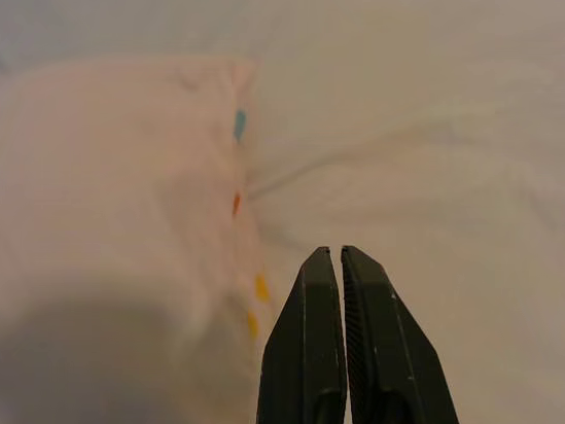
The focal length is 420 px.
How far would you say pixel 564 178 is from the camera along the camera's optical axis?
0.267 metres

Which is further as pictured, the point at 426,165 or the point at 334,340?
the point at 426,165

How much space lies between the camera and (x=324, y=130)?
0.301 metres

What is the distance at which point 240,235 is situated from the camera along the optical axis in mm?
228

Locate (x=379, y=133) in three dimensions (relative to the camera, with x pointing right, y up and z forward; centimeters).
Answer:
(6.9, 5.6, 29.7)

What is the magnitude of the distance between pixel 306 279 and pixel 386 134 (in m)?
0.228

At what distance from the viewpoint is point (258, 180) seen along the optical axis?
0.285 metres

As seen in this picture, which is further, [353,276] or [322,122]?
[322,122]

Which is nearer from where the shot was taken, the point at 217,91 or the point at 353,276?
the point at 353,276

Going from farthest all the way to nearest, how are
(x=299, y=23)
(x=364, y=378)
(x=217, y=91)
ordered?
(x=299, y=23), (x=217, y=91), (x=364, y=378)

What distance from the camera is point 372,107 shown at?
306mm

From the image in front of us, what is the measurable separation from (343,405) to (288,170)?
22.6 cm

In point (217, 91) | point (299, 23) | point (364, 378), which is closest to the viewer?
point (364, 378)

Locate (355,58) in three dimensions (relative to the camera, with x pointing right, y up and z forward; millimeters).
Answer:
(58, 121, 327)

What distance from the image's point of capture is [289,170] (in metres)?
0.290

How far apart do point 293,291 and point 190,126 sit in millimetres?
174

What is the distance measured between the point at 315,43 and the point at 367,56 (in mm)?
44

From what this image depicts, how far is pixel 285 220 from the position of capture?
0.273 m

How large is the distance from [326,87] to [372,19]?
0.267 feet

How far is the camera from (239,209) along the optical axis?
0.237 meters

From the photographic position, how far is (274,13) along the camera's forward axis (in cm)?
35.2

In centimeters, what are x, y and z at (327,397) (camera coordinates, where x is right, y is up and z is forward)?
(0.7, -3.0, 6.8)
